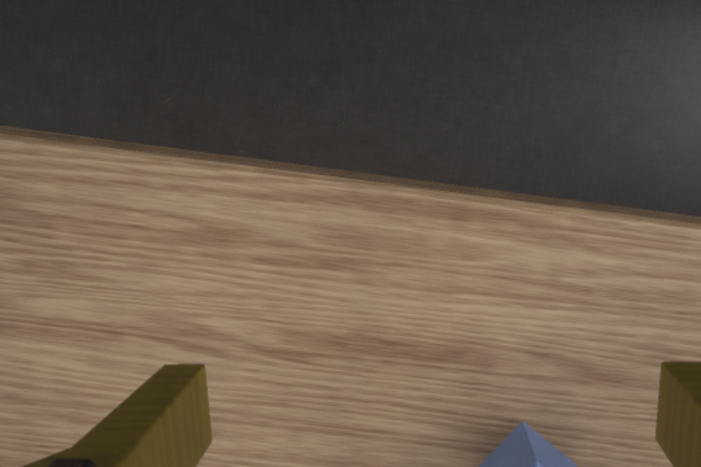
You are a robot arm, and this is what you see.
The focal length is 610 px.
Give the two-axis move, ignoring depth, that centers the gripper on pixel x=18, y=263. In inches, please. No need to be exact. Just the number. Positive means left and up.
(6, 0)
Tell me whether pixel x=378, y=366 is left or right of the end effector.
left
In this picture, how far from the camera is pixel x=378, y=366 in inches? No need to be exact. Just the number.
10
